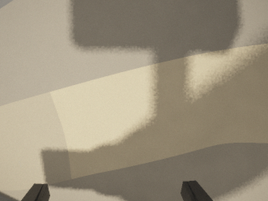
Query: Distance of point (10, 99) from the lens? A rough figure will do.
Result: roughly 96 mm
Query: 70 mm: is point (143, 88) farther than that from the camera?
Result: yes
Query: Given 40 mm, is point (55, 7) nearer the camera than that?
Result: no
Query: Depth estimate for point (49, 40), please. A rough figure will do.
Result: roughly 91 mm
